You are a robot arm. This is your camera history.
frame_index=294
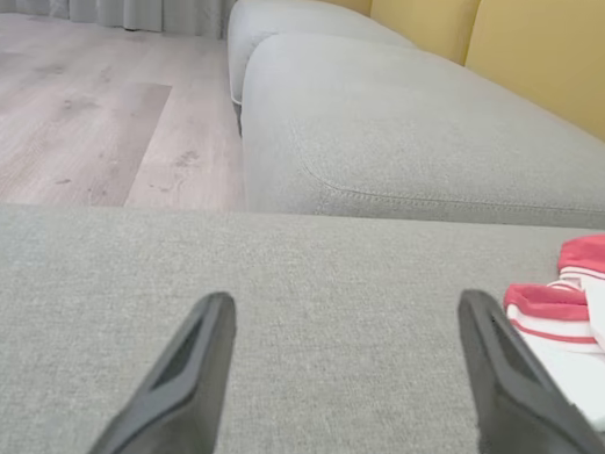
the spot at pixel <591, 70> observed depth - 1.05 m
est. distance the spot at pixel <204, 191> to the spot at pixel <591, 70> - 0.88 m
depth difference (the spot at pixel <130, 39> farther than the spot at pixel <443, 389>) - 2.89 m
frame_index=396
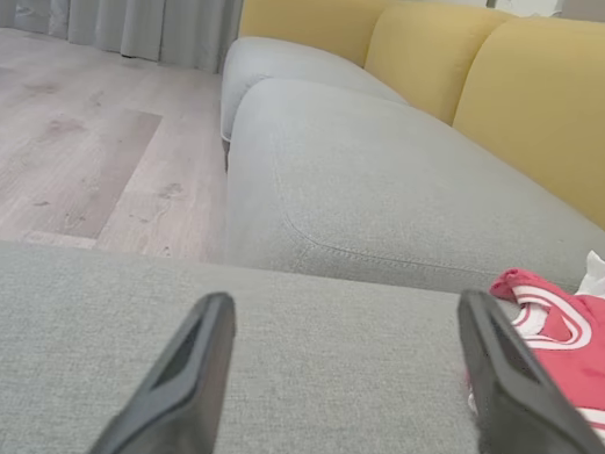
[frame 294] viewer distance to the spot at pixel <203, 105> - 2.09 m
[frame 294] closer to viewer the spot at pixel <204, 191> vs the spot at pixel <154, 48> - the spot at pixel <204, 191>
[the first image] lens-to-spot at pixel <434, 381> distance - 0.25 m
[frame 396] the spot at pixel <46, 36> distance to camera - 3.39 m
